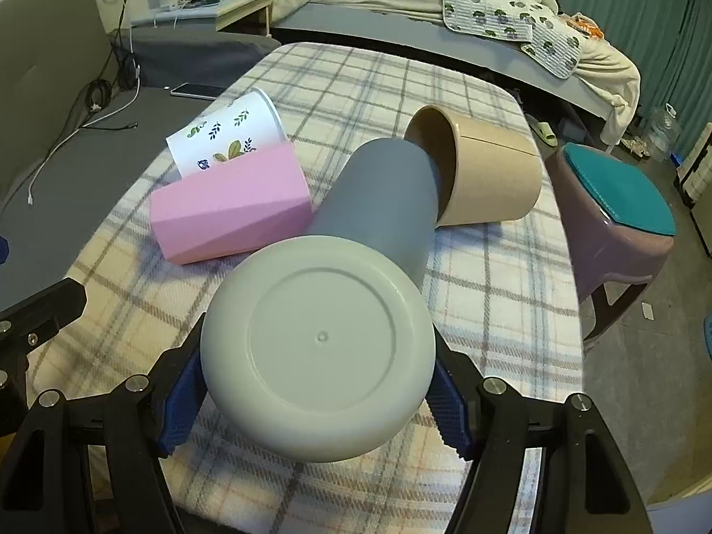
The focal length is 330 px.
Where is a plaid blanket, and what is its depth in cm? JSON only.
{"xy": [491, 302], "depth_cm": 20.0}
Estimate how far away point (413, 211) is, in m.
0.17
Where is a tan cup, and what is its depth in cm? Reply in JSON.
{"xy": [485, 174], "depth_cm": 18.4}
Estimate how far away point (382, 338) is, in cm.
8.2
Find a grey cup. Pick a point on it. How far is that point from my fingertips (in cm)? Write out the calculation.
Where the fingertips would meet: at (318, 323), depth ≈ 12.9 cm
Grey cup: at (379, 201), depth ≈ 16.3 cm
Ahead = object depth - fingertip depth = 16.3 - 12.9 = 3.4 cm
Right of the fingertips ≈ 3.1 cm
Down from the fingertips ≈ -5.3 cm
Total distance = √(ahead² + right² + down²) = √(3.4² + 3.1² + (-5.3)²) = 7.0 cm
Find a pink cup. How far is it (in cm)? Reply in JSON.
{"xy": [231, 209], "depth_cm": 17.8}
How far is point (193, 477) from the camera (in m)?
0.13
